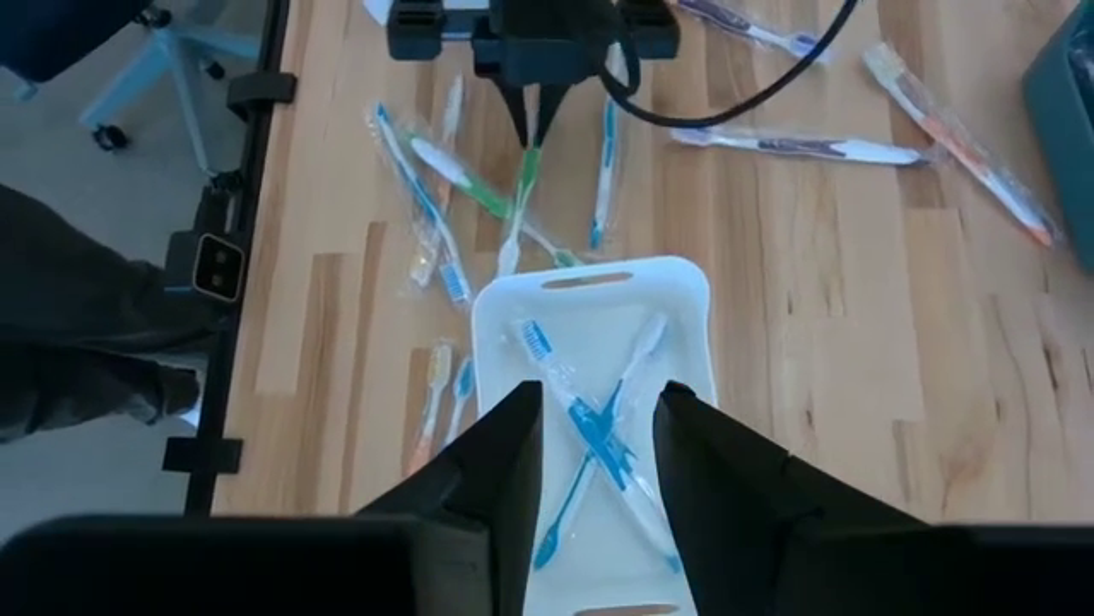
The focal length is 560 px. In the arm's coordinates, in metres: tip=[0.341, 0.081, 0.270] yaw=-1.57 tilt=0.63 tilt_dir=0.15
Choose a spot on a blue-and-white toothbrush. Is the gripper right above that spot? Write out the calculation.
Blue-and-white toothbrush: pixel (612, 454)
Going straight down, the gripper lands at: (608, 443)
Gap right in the picture ≈ 0.003 m
Gap up in the picture ≈ -0.007 m
Picture right, in the arm's axes = (cos(yaw), sin(yaw)) = (cos(-1.57), sin(-1.57)) = (0.001, -1.000)
Picture up, in the arm's axes = (-sin(yaw), cos(yaw)) = (1.000, 0.001)
Move = gap right · picture right + gap up · picture up = 0.003 · (0.001, -1.000) + (-0.007) · (1.000, 0.001) = (-0.007, -0.003) m
Goal = tip + move = (0.341, 0.081) + (-0.007, -0.003) = (0.334, 0.078) m
Length of the move = √((-0.007)² + (-0.003)²) = 0.008 m
Lined up (within 0.02 m)? 0.008 < 0.02, so yes
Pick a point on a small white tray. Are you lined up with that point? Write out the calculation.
Small white tray: pixel (590, 302)
Going straight down, the gripper lands at: (608, 443)
Gap right in the picture ≈ -0.010 m
Gap up in the picture ≈ 0.092 m
Picture right, in the arm's axes = (cos(yaw), sin(yaw)) = (cos(-1.57), sin(-1.57)) = (0.001, -1.000)
Picture up, in the arm's axes = (-sin(yaw), cos(yaw)) = (1.000, 0.001)
Move = gap right · picture right + gap up · picture up = -0.010 · (0.001, -1.000) + 0.092 · (1.000, 0.001) = (0.092, 0.010) m
Goal = tip + move = (0.341, 0.081) + (0.092, 0.010) = (0.433, 0.091) m
Length of the move = √(0.092² + 0.010²) = 0.093 m
Lined up (within 0.02 m)? 0.093 ≥ 0.02, so no
